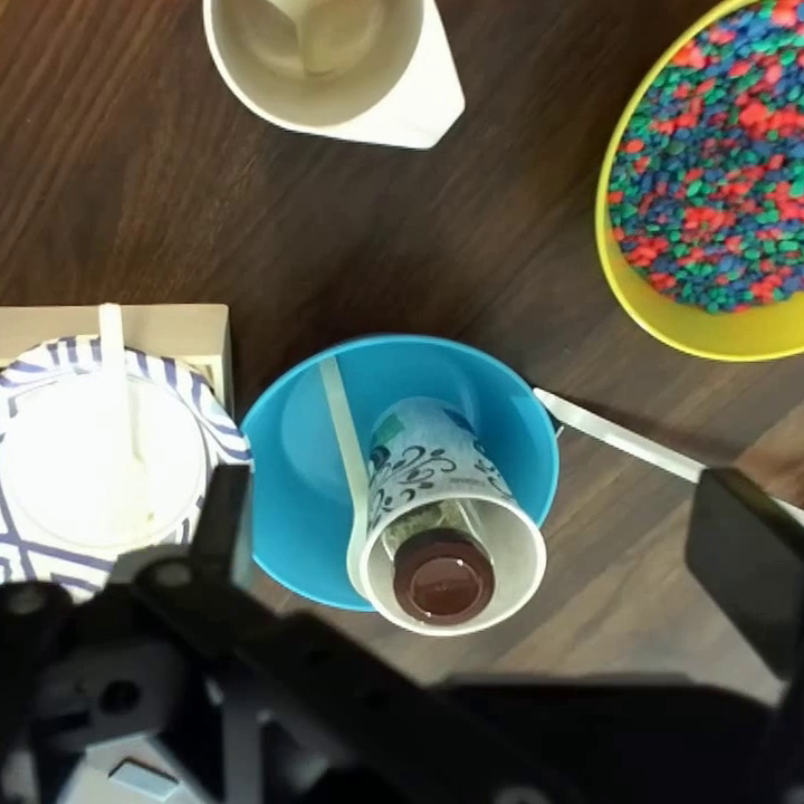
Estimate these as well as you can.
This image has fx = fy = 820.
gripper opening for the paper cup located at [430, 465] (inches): 3
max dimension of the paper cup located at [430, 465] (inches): 5
